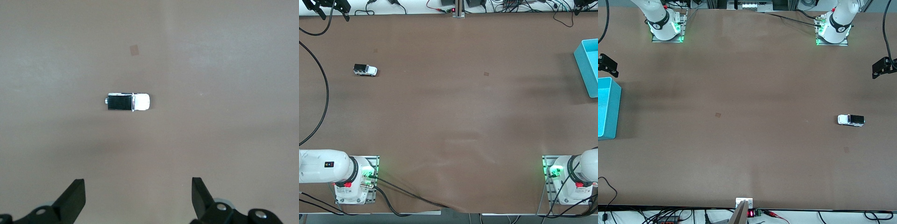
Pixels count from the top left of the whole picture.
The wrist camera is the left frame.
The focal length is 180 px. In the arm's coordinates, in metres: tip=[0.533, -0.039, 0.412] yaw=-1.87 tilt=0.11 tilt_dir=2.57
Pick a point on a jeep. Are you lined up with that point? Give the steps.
Jeep: at (129, 101)
Where the gripper would land: (151, 107)
Error right in the picture ≈ -0.066 m
Error up in the picture ≈ 0.026 m
Picture right, in the arm's axes = (cos(yaw), sin(yaw)) = (cos(-1.87), sin(-1.87)) = (-0.295, -0.956)
Picture up, in the arm's axes = (-sin(yaw), cos(yaw)) = (0.956, -0.295)
Move = error right * picture right + error up * picture up = -0.066 * (-0.295, -0.956) + 0.026 * (0.956, -0.295) = (0.044, 0.055) m
Target = tip + move = (0.533, -0.039) + (0.044, 0.055) = (0.577, 0.016) m
Distance to move = sqrt(0.044^2 + 0.055^2) = 0.070 m
Lined up (within 0.02 m)? 0.070 >= 0.02, so no
